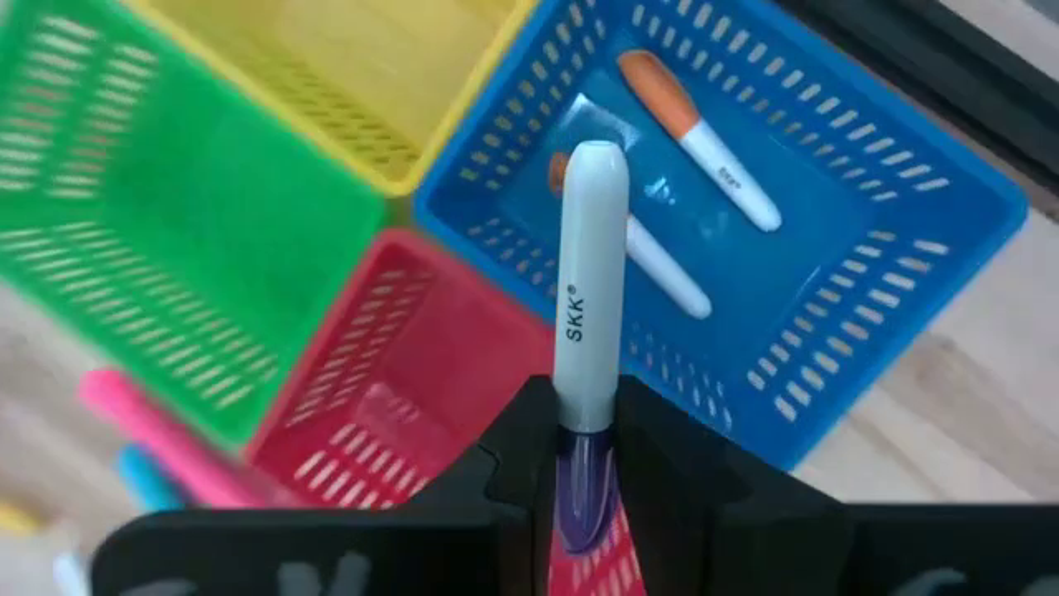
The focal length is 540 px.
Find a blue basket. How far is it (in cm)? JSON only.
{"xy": [829, 288], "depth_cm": 20.6}
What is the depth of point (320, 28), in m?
0.225
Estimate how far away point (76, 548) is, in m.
0.289
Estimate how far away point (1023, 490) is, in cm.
22.0
